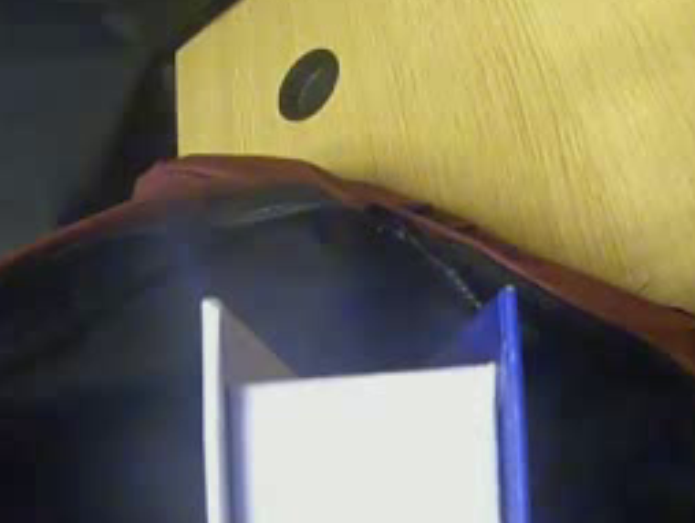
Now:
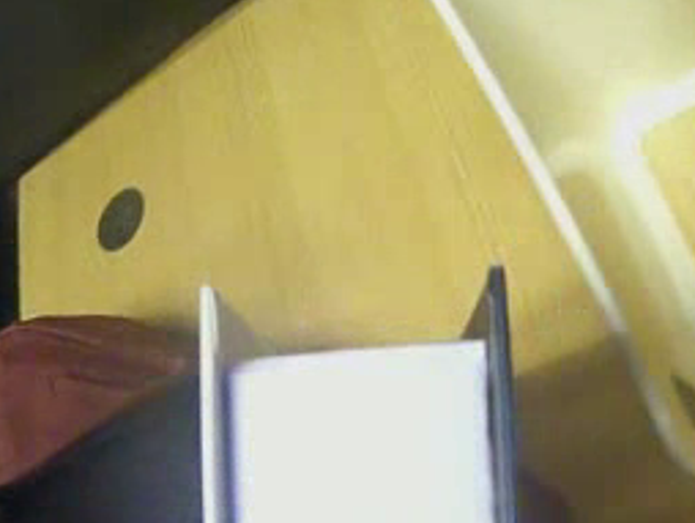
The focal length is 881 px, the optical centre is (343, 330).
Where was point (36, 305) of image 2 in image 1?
[194, 159]
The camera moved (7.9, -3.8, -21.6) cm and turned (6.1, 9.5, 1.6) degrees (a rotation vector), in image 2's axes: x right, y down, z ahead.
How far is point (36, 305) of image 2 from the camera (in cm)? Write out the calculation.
In image 1: (194, 159)
Lens distortion: too large to triangulate
Depth by eye ≈ 69.7 cm
